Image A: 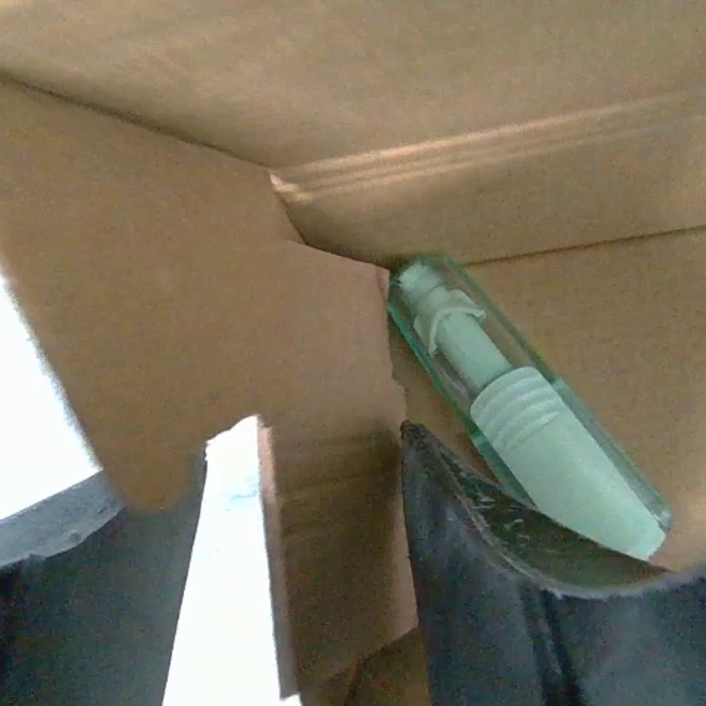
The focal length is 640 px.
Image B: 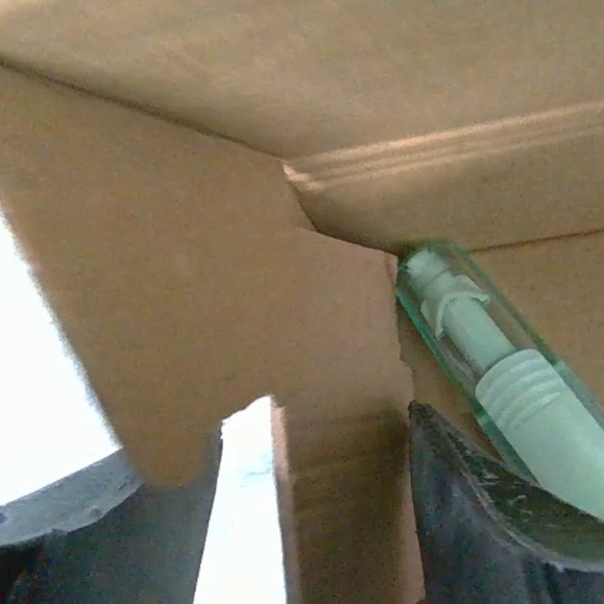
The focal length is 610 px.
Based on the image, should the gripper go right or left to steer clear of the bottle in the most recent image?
Left
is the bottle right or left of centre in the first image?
Right
